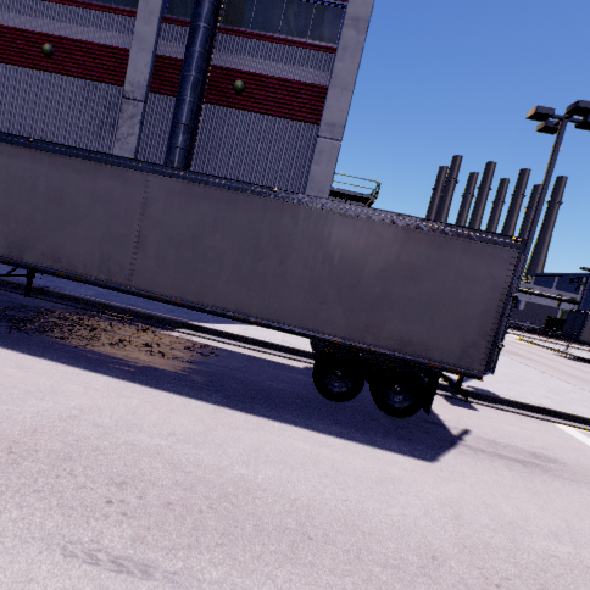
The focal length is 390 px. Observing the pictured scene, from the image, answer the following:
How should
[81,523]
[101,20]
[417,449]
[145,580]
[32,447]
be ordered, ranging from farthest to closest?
1. [101,20]
2. [417,449]
3. [32,447]
4. [81,523]
5. [145,580]

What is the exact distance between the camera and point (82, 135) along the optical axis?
15.8 metres

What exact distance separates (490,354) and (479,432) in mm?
1842

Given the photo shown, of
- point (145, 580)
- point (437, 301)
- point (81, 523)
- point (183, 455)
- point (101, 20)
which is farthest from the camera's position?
point (101, 20)

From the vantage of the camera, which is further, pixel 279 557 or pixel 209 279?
pixel 209 279

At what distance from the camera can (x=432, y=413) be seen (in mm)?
9020

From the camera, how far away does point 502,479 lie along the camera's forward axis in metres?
6.32

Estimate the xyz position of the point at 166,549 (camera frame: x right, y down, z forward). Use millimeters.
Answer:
(-1082, 2129, 3130)

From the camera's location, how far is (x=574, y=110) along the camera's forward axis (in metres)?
14.4

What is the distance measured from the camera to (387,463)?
19.1 feet

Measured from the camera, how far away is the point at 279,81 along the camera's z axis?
50.9 feet

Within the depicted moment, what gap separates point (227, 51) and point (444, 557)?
681 inches

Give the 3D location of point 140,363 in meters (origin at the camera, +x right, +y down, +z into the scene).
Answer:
(-3.10, 1.39, 7.56)

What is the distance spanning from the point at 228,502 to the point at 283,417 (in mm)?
2717

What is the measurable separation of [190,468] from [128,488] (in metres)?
0.78

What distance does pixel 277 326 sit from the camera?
814 cm

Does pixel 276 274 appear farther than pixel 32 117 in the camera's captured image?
No

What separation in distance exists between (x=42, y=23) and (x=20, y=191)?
12125mm

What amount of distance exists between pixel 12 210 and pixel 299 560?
30.0 ft

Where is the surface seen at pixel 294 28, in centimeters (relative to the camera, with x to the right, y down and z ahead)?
(-9, -1032, 1551)

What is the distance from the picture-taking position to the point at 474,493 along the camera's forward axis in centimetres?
560

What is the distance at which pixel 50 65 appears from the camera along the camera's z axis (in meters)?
15.6

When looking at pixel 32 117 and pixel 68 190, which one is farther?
pixel 32 117
